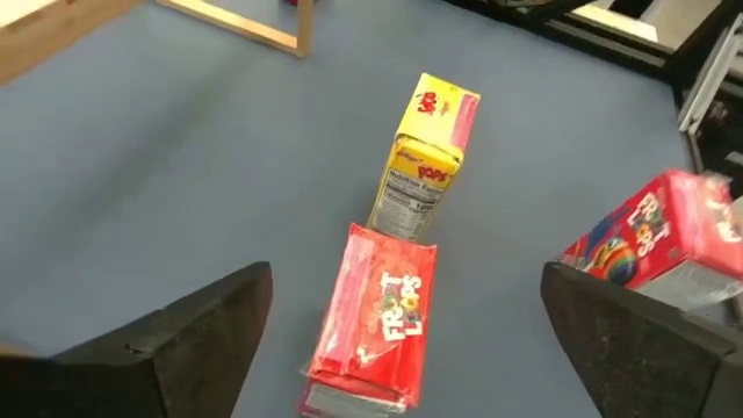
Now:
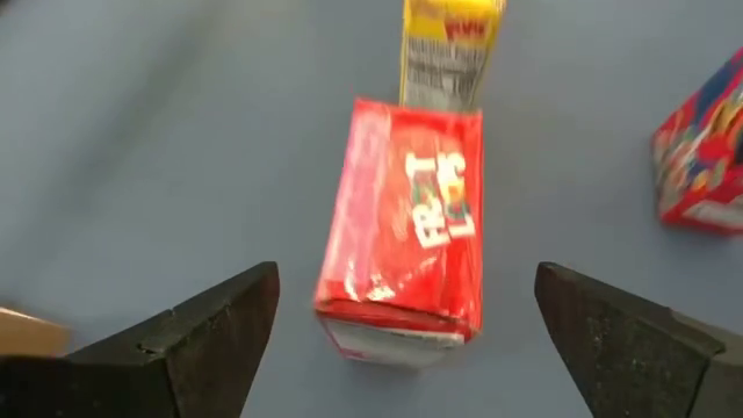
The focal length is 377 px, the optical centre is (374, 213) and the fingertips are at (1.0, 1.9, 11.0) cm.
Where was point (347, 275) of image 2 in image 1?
[333, 354]
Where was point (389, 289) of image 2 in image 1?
[360, 367]
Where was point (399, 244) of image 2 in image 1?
[371, 336]
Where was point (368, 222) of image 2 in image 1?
[351, 318]
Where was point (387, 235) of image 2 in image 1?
[363, 328]
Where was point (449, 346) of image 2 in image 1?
[394, 412]
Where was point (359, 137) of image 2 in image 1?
[350, 253]
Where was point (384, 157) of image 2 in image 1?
[367, 272]
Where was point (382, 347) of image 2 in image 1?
[342, 408]
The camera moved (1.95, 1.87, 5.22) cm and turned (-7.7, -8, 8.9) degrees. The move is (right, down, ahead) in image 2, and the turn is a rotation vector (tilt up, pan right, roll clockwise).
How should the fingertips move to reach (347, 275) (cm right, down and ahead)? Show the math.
Same point in image 1: (333, 354)
Lens distortion: small
With the camera's turn undone = (333, 354) rotated by (7.7, 8, -8.9) degrees = (404, 299)
Disparity in x = 404 - 347 = 57 px
Pixels from centre = 404 - 374 = 30 px
Depth = (focal length × move right - pixels from centre × move ahead) / disparity = (377 × 1.95 - 30 × 5.22) / 57 = (735.15 - 156.6) / 57 = 578.55 / 57 = 10.1 cm
Right of the camera = (x - centre x) × depth / focal length = (347 - 374) × 10.1 / 377 = -0.7 cm
Down from the camera = (y - centre y) × depth / focal length = (275 - 213) × 10.1 / 377 = 1.7 cm
Offset = (right, down, depth) - fingertips = (-0.7, 1.7, 10.1) - (1.0, 1.9, 11.0) = (-1.7, -0.2, -0.9) cm
Would the fingertips close on that exact spot? yes
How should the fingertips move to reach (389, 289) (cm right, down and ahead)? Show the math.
Same point in image 1: (360, 367)
Lens distortion: small
With the camera's turn undone = (360, 367) rotated by (7.7, 8, -8.9) degrees = (431, 308)
Disparity in x = 431 - 389 = 42 px
Pixels from centre = 431 - 374 = 57 px
Depth = (focal length × move right - pixels from centre × move ahead) / disparity = (377 × 1.95 - 57 × 5.22) / 42 = (735.15 - 297.54) / 42 = 437.61 / 42 = 10.4 cm
Right of the camera = (x - centre x) × depth / focal length = (389 - 374) × 10.4 / 377 = 0.4 cm
Down from the camera = (y - centre y) × depth / focal length = (289 - 213) × 10.4 / 377 = 2.1 cm
Offset = (right, down, depth) - fingertips = (0.4, 2.1, 10.4) - (1.0, 1.9, 11.0) = (-0.6, 0.2, -0.6) cm
Would the fingertips close on that exact spot? yes
